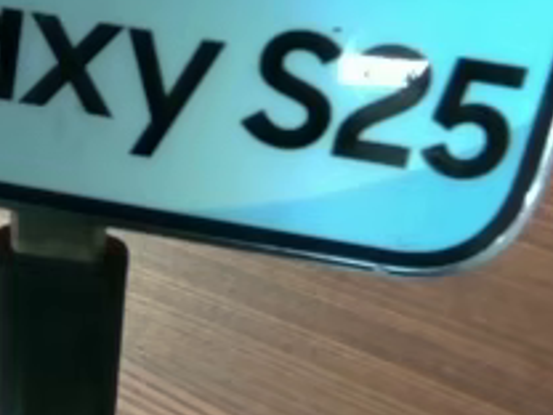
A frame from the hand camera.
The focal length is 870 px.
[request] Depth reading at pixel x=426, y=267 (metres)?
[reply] 0.073
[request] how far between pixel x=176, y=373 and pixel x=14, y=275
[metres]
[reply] 0.321
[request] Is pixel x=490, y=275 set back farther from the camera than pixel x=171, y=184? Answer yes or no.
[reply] yes
